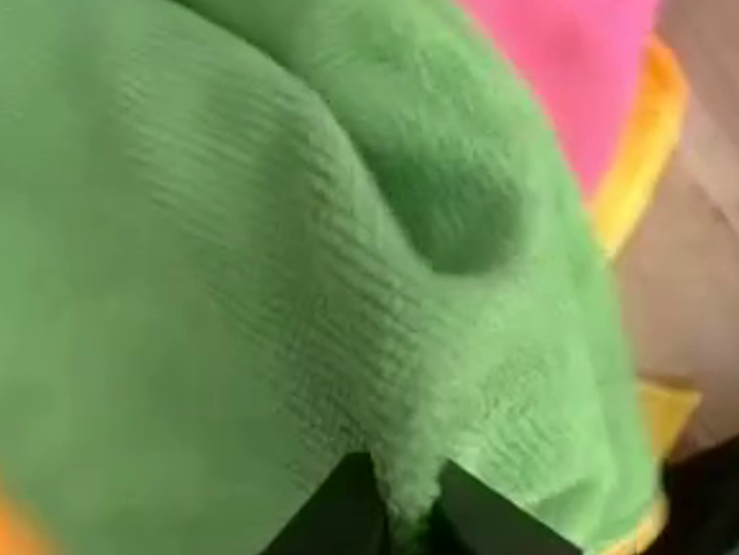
<question>Tell me how far into the scene the point at column 29, row 535 sits, measured from the camera.</question>
<answer>24.4 cm</answer>
<question>Tell me how far into the scene the point at column 77, row 259 sits, measured from the camera.</question>
<answer>21.2 cm</answer>
<question>Tell me how far into the scene the point at column 714, row 172 sits, measured from the camera.</question>
<answer>23.5 cm</answer>
<question>Tell me how far into the scene the point at column 520, row 8 sits, measured from the camera.</question>
<answer>19.0 cm</answer>
<question>Tell me how far into the scene the point at column 448, row 433 sits, measured from the camera.</question>
<answer>10.2 cm</answer>
<question>Tell me how far into the scene the point at column 655, row 369 sits, measured from the camera.</question>
<answer>26.3 cm</answer>
<question>Camera distance of the point at column 356, row 502?</question>
<answer>8.6 cm</answer>
<question>Judging from the image, how far is the point at column 655, row 369 from the point at column 520, row 8?</question>
<answer>12.7 cm</answer>
